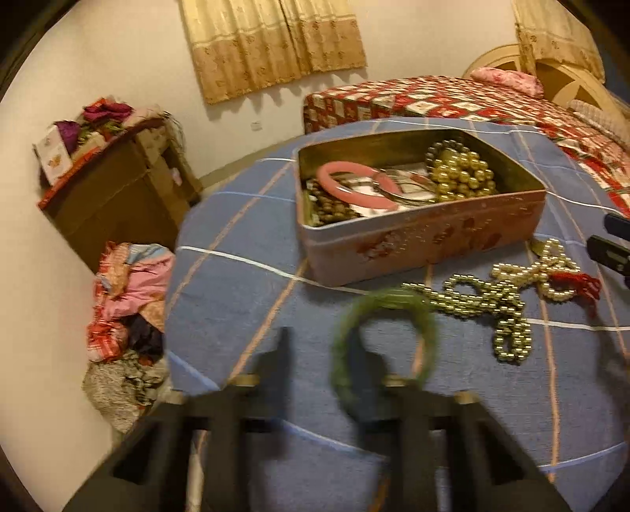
closer to viewer the spot at (439, 168) vs the spot at (305, 128): spot at (439, 168)
nearer the camera, the spot at (248, 384) or the spot at (241, 112): spot at (248, 384)
farther target (the spot at (344, 452), the spot at (262, 173)): spot at (262, 173)
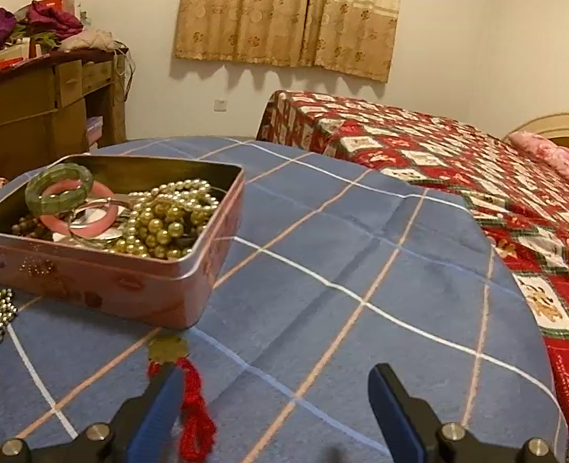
closer to viewer the spot at (266, 170) vs the spot at (150, 80): spot at (266, 170)
nearer the camera, the spot at (105, 183) or the spot at (48, 365): spot at (48, 365)
farther target (the spot at (513, 129), the spot at (274, 102)): spot at (513, 129)
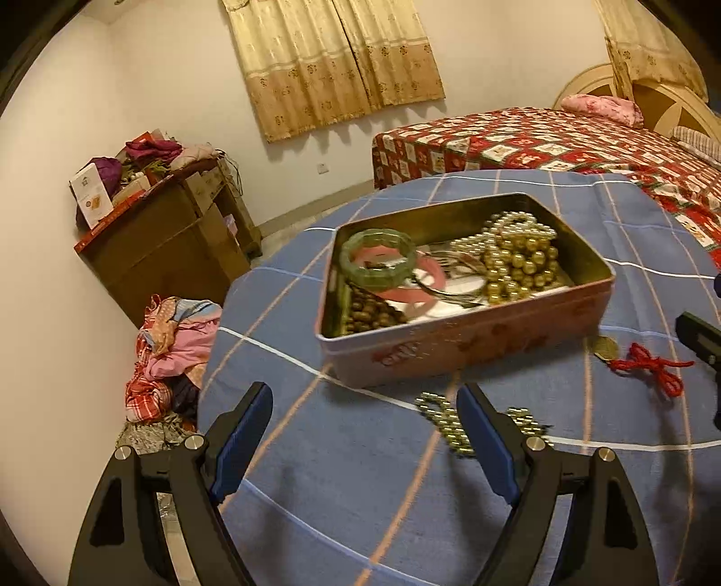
closer to viewer the spot at (302, 98) vs the spot at (249, 526): spot at (249, 526)
nearer the camera, the spot at (253, 126) or the spot at (426, 146): spot at (426, 146)
farther target (the spot at (557, 338), the spot at (306, 134)): spot at (306, 134)
